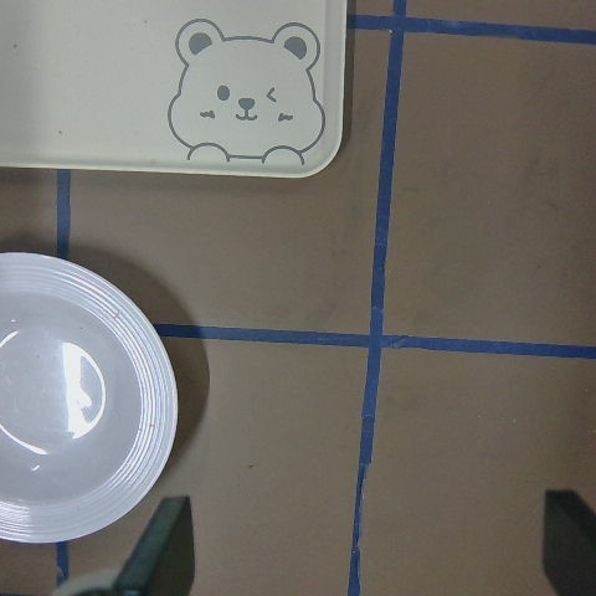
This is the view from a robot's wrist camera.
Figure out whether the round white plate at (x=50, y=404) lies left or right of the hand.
It's left for the round white plate at (x=50, y=404).

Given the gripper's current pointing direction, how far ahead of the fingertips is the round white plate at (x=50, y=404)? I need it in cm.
That'd be 29.2 cm.

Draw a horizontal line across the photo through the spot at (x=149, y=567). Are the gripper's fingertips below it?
No.

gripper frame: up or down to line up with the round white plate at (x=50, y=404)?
Go down.

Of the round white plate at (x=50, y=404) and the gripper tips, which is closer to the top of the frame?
The round white plate at (x=50, y=404) is nearer the top of the frame than the gripper tips.

